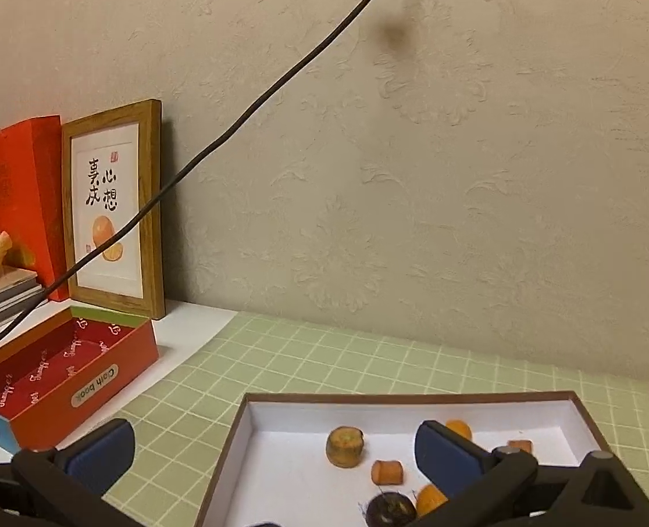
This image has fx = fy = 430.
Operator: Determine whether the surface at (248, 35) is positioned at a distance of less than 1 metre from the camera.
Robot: Yes
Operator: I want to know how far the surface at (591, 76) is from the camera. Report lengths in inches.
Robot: About 15.6 inches from the camera.
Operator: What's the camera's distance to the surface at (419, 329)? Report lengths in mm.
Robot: Somewhere near 577 millimetres.
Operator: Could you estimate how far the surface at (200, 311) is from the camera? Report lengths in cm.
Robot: Estimated at 66.1 centimetres.
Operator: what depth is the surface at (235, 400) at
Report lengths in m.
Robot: Its depth is about 0.442 metres.
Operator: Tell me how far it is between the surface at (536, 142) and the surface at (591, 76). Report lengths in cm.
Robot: Approximately 11.3 centimetres.
